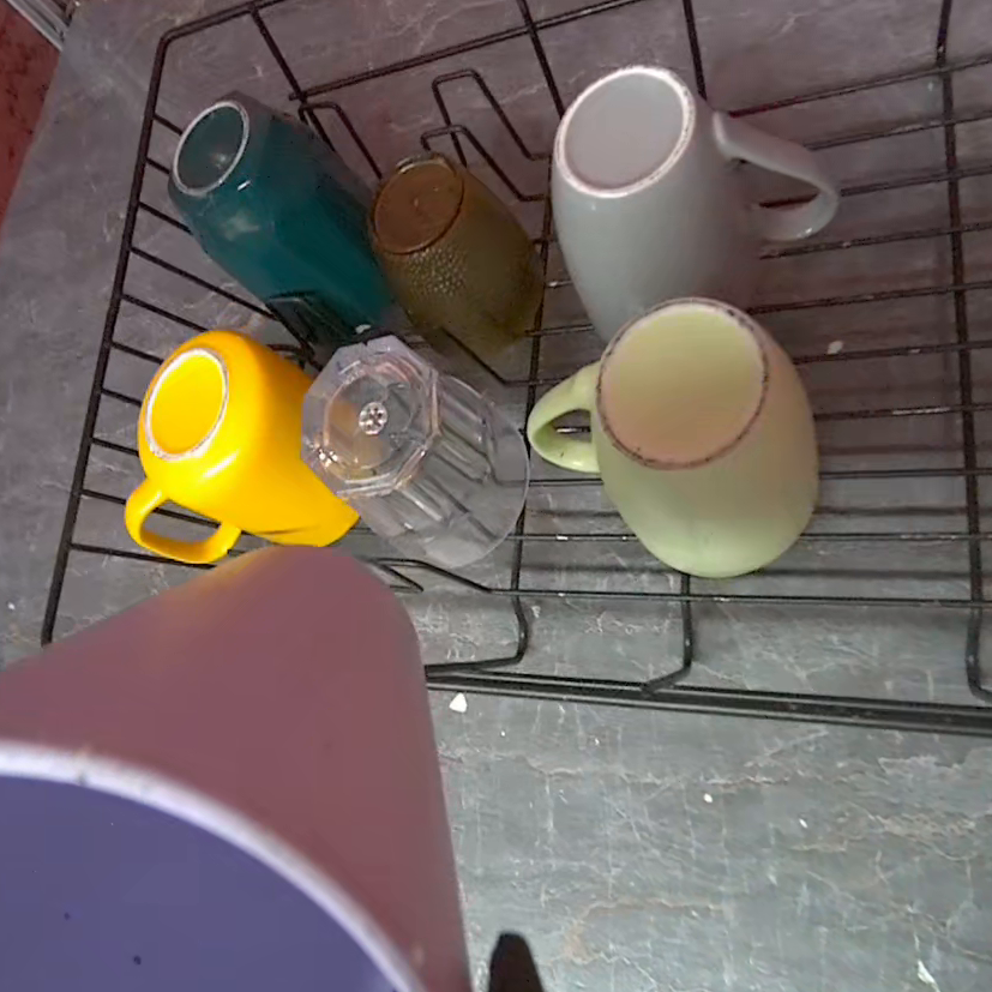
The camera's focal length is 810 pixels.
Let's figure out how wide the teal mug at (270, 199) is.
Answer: 7.5 cm
